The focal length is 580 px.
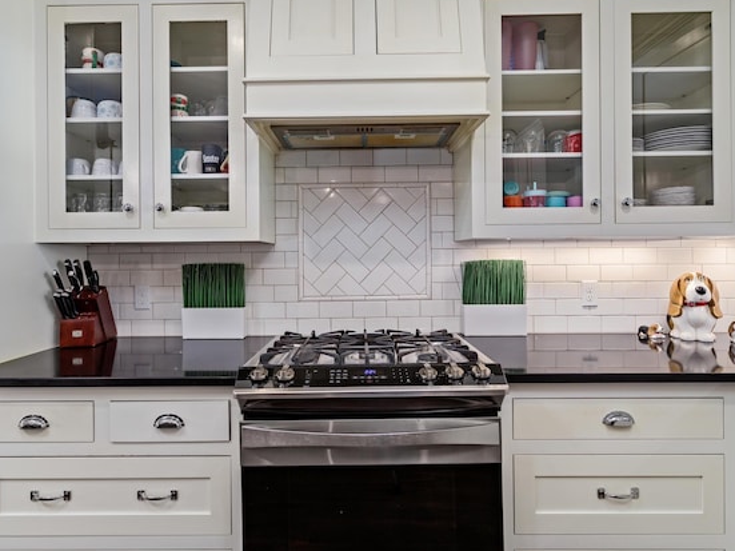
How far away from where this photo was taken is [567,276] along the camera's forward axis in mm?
2376

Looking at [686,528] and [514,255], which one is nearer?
[686,528]

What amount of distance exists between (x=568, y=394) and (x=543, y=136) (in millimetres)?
942

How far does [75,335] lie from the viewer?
6.85 feet

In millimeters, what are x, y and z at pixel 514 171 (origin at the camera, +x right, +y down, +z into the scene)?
(520, -370, 2069)

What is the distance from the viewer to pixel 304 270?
7.78 ft

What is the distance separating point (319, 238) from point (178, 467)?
1.08 meters

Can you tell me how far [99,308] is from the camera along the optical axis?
86.2 inches

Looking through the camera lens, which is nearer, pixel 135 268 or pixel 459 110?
pixel 459 110

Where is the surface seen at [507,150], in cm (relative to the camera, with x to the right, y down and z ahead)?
(50, -45, 207)

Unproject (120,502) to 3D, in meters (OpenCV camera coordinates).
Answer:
(-0.70, 0.64, 1.62)

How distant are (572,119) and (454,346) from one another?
3.01 ft

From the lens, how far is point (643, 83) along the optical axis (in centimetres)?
207

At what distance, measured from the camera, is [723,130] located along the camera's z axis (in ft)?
6.76

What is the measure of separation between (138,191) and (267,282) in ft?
2.05

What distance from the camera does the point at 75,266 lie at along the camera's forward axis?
7.09 ft

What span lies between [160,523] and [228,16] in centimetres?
166

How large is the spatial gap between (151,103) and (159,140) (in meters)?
0.13

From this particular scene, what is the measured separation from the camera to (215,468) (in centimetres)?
163

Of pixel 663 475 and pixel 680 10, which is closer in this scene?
pixel 663 475

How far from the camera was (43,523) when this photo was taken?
1.61m
